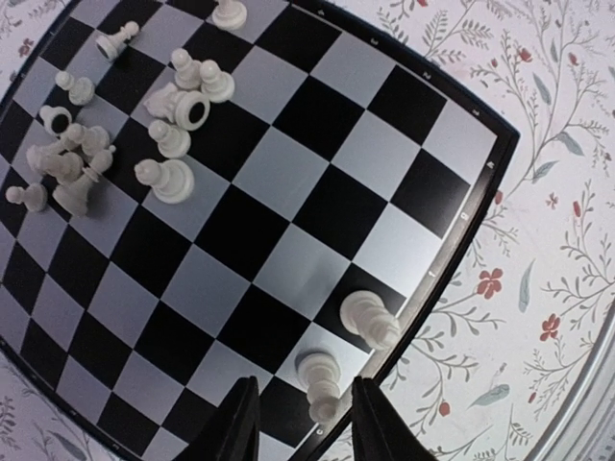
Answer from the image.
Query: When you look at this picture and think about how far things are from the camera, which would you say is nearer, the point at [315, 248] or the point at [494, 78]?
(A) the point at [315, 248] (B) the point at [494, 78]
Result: A
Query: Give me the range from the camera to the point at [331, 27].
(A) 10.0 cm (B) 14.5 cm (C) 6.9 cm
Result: B
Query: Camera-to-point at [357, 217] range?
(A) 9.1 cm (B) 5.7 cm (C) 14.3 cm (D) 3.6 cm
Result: C
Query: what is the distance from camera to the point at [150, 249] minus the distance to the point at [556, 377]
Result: -2.3 cm.
